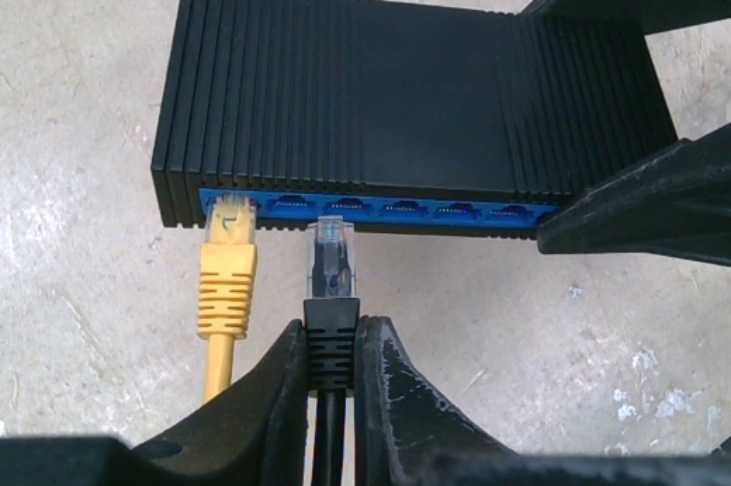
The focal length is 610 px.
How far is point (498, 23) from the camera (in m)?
0.18
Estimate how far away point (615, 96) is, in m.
0.17
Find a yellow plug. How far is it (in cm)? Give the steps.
Position in the image: (228, 249)
Edge pixels: (198, 297), (250, 298)
Apparent span = √((250 − 198)² + (298 − 297)²) = 52 px
True span ≈ 1.2 cm
Depth = focal length × true span / apparent span = 610 × 1.2 / 52 = 14.1 cm
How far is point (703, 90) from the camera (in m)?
0.31
